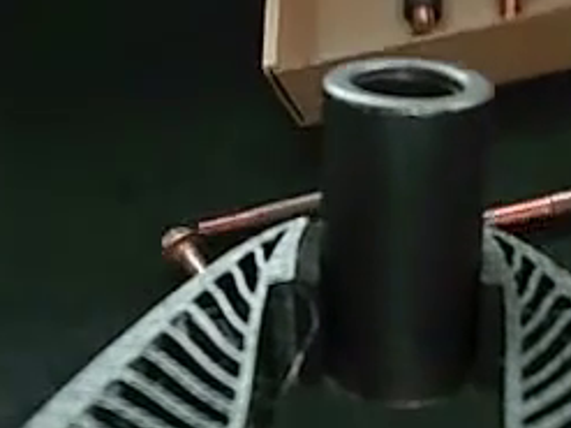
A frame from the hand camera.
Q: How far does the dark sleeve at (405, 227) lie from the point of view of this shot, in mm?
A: about 120 mm
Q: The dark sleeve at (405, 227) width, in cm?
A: about 1.9 cm
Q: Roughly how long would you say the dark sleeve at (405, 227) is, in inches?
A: about 1.7 in
